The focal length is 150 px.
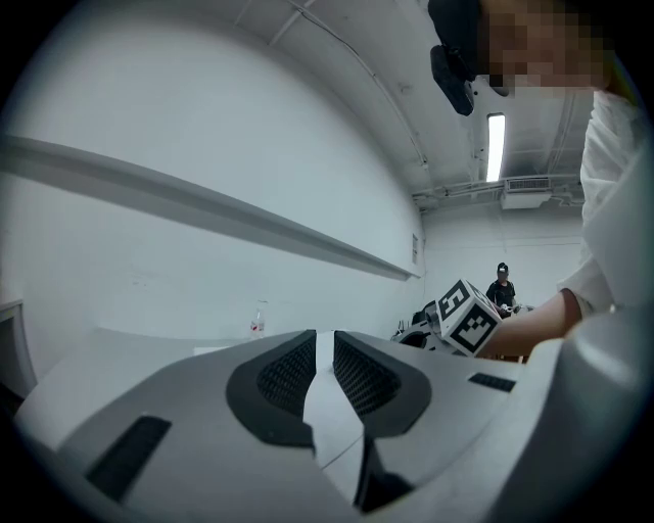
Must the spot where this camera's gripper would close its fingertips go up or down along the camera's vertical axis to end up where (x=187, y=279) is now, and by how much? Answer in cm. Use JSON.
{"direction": "down", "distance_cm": 4.4}

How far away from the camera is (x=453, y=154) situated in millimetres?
1699

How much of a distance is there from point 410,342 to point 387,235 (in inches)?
66.38

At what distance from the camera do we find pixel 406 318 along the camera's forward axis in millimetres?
2589

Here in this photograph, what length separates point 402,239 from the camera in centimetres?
210.7

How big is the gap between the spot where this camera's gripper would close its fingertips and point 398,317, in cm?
264.8

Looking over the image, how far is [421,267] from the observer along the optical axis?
2.905 m

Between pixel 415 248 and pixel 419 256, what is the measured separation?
29.1 cm

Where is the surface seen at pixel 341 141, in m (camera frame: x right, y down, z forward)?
(0.143, -1.081, 1.206)

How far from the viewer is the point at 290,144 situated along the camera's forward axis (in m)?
0.846

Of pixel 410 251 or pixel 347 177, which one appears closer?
pixel 347 177

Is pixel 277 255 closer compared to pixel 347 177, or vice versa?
pixel 277 255

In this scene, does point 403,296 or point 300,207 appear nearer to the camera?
point 300,207

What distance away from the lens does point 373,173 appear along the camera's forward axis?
1576 millimetres

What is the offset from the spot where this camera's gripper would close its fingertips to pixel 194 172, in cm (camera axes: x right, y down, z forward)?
(-58.6, -43.8, 39.1)

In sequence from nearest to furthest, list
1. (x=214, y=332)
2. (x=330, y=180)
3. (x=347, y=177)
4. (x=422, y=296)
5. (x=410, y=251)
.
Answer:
(x=214, y=332)
(x=330, y=180)
(x=347, y=177)
(x=410, y=251)
(x=422, y=296)

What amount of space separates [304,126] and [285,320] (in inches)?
54.77

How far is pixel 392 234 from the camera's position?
1.869 m

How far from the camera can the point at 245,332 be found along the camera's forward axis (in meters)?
0.791

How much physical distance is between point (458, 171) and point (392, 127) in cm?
147.9

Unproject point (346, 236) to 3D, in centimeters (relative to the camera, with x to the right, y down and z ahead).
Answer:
(16.5, -18.3, 121.1)

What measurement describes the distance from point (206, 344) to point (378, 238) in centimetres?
164.8

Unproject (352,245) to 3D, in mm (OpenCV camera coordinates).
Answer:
(213, -114, 1253)

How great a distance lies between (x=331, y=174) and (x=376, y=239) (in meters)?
0.800

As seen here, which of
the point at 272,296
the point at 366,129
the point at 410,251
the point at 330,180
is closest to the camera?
the point at 272,296

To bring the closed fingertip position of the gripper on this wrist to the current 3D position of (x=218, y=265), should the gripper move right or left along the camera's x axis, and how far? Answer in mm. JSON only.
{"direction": "left", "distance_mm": 569}

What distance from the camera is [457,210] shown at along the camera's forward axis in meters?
2.677
